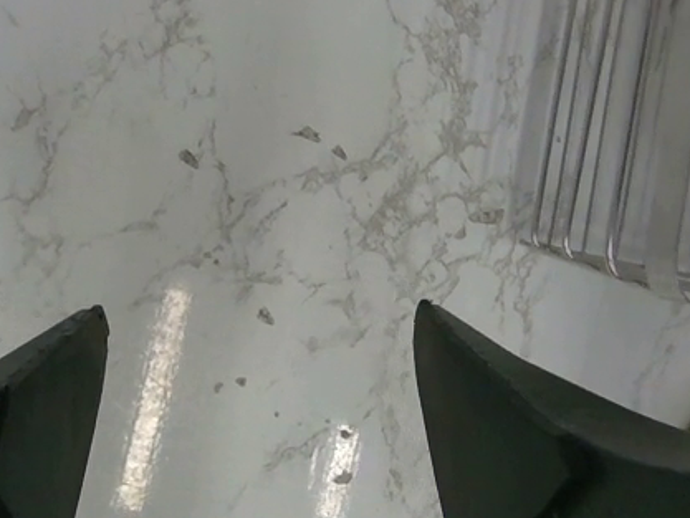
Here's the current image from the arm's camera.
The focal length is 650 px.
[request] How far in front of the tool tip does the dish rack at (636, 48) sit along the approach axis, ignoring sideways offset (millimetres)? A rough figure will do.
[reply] 280 mm.
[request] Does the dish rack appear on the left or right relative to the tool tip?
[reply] Right.
